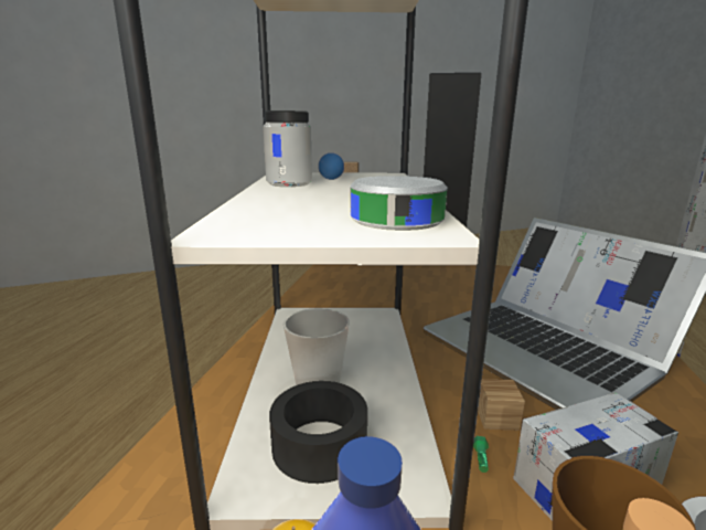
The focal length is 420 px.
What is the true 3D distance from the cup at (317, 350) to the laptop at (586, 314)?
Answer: Measured in 3D, the distance from the cup at (317, 350) to the laptop at (586, 314) is 48.4 centimetres.
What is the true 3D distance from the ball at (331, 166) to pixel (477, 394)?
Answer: Measured in 3D, the distance from the ball at (331, 166) to pixel (477, 394) is 39.6 centimetres.
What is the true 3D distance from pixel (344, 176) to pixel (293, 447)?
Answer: Measured in 3D, the distance from pixel (344, 176) to pixel (293, 447) is 42.7 centimetres.
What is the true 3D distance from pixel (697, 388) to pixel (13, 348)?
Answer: Measured in 3D, the distance from pixel (697, 388) to pixel (13, 348) is 257.1 centimetres.
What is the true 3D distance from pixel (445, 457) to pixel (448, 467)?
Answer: Measured in 3D, the distance from pixel (445, 457) to pixel (448, 467) is 1.4 centimetres.
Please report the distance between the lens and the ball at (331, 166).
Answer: Seen from the camera, the ball at (331, 166) lies at a depth of 61.5 centimetres.
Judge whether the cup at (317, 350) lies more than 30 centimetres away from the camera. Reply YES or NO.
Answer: YES
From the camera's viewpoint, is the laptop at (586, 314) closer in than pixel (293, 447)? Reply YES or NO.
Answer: NO
